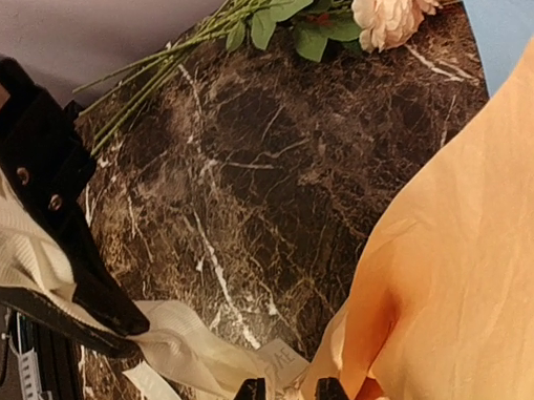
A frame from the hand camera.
Question: Which side of the image centre is crowded by the paper at pixel (491,314), left or right?
Answer: Right

Question: Suppose a hand presses on the camera-view left side of the flower at pixel (386,9) and shoves it sideways; will the flower at pixel (386,9) go toward the gripper or away from the gripper?
Answer: Away from the gripper

